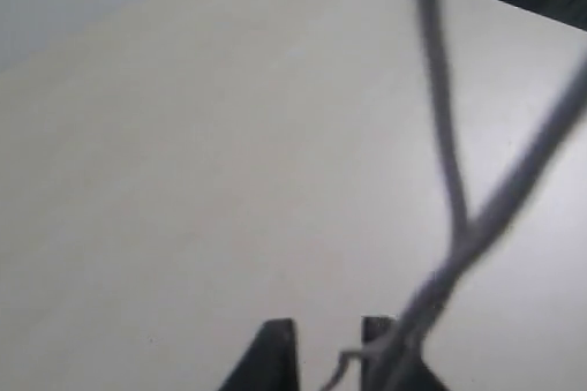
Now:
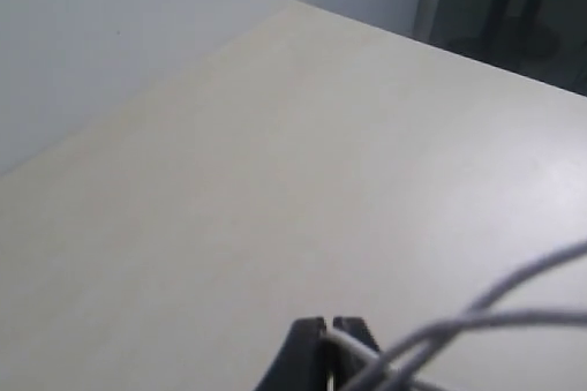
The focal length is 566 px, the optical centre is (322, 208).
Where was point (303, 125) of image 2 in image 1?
[294, 56]
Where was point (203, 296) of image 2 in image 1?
[177, 251]
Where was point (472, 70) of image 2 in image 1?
[481, 3]
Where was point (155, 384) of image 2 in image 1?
[117, 357]
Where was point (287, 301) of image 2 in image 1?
[279, 258]
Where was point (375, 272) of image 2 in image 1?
[381, 225]
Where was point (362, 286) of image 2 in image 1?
[366, 241]
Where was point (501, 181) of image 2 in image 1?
[519, 125]
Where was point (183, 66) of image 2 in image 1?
out of view
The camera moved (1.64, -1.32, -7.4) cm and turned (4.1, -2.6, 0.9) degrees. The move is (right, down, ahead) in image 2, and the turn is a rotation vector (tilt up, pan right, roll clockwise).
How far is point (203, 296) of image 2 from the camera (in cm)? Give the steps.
In image 1: (177, 251)
Lens distortion: small
Corrected for the turn = (177, 251) rotated by (-4.1, 2.6, -0.9) degrees = (204, 293)
Disparity in y = 293 - 296 = -3 px, too small to triangulate
Depth by eye ≈ 44.3 cm
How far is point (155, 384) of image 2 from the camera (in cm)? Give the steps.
In image 1: (117, 357)
Lens distortion: small
Corrected for the turn = (117, 357) rotated by (-4.1, 2.6, -0.9) degrees = (144, 402)
Disparity in y = 402 - 384 = 18 px
Pixels from centre = 402 - 208 = 194 px
Depth = (focal length · move down - pixels from centre · move ahead) / disparity = (566 · (-1.32) - 194 · (-7.4)) / 18 = (-747.12 - (-1435.6)) / 18 = 688.48 / 18 = 38.2 cm
